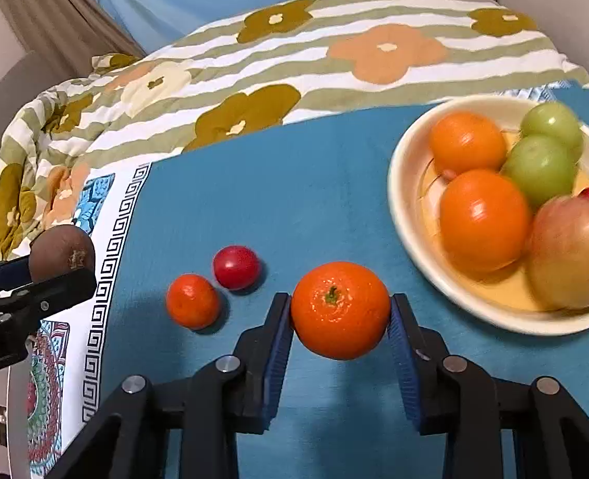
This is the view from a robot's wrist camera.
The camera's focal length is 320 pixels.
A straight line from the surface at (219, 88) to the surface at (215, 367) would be 30.7 inches long.
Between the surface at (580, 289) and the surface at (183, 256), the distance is 10.7 inches.
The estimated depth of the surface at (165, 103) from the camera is 30.2 inches.
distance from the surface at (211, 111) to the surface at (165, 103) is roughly 8.0 inches
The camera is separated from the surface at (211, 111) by 26.6 inches.
